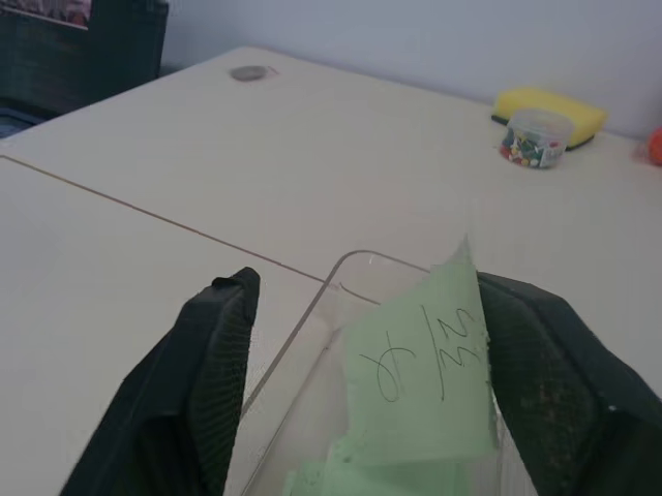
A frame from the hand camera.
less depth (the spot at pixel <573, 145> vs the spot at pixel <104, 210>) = spot at pixel <104, 210>
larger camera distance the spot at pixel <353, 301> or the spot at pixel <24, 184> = spot at pixel <24, 184>
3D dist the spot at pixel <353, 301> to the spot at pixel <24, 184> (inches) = 12
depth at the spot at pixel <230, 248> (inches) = 11
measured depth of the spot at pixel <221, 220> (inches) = 12
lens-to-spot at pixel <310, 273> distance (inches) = 11
